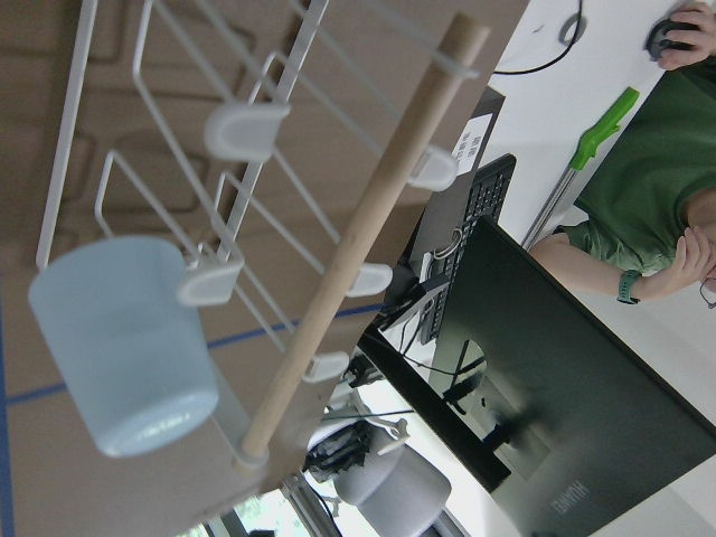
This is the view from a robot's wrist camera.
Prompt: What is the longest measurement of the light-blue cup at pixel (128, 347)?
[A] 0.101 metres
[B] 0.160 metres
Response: [A] 0.101 metres

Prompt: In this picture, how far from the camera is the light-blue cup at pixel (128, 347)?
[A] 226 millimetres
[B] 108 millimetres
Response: [A] 226 millimetres

